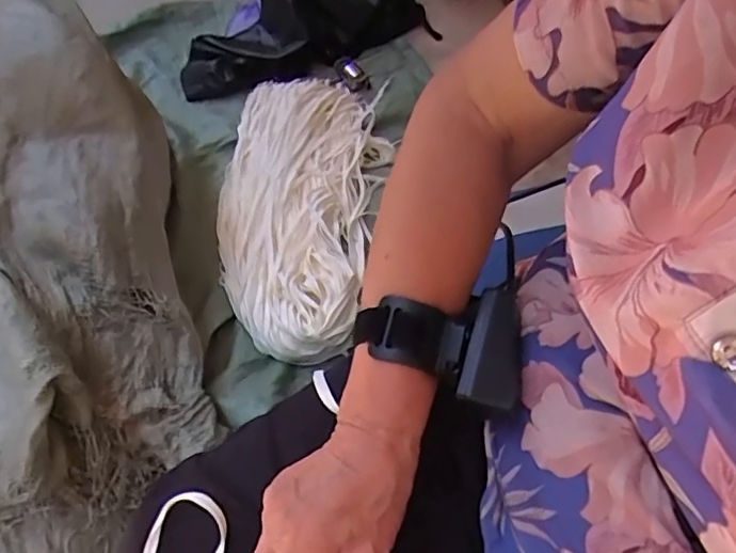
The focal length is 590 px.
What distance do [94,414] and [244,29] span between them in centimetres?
84.4

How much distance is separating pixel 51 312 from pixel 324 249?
360 mm

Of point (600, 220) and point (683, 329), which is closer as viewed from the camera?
point (683, 329)

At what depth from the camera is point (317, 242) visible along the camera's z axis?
872 millimetres

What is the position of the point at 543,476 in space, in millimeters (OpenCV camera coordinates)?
(94, 107, 318)

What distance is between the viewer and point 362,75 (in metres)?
1.118

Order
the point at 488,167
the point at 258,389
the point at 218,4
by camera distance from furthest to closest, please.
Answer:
the point at 218,4 → the point at 258,389 → the point at 488,167

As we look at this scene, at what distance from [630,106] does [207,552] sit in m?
0.336

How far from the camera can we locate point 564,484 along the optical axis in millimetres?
305

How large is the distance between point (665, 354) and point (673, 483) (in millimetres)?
62

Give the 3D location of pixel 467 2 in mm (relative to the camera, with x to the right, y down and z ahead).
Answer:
(208, -569, 1234)

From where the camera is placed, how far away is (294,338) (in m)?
0.756

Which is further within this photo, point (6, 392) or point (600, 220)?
point (6, 392)

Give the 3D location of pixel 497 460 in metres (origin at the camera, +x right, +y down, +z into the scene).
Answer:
(0.080, 0.114, 0.367)

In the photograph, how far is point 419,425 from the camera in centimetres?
33.1

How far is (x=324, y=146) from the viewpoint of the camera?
97.9 cm

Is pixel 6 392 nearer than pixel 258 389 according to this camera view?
Yes

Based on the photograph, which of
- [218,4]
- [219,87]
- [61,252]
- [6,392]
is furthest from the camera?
[218,4]

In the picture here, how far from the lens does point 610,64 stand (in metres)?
0.273

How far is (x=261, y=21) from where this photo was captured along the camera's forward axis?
1172 millimetres

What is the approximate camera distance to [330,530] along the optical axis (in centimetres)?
30.1

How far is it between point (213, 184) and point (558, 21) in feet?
2.717

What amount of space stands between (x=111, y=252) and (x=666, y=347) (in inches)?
23.99
